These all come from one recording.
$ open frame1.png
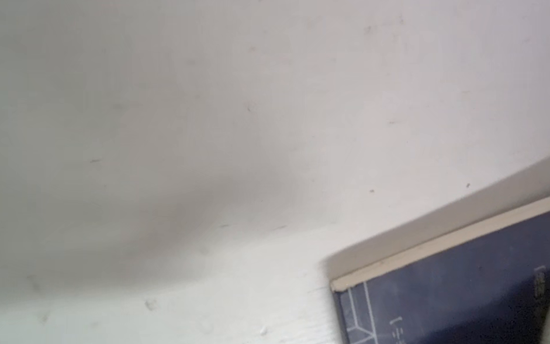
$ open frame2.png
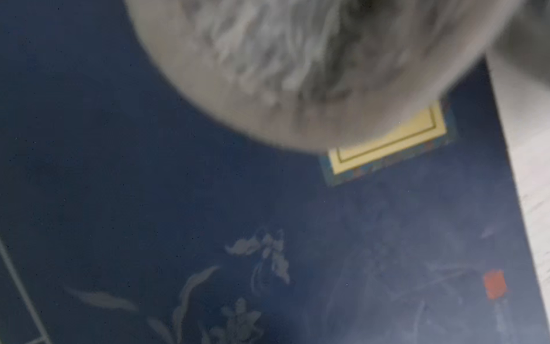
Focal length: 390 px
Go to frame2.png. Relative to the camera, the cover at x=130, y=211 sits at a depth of 10.6 centimeters.
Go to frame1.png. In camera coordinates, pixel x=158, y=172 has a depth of 11.6 centimeters.
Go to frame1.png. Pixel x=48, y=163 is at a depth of 11.1 centimeters.
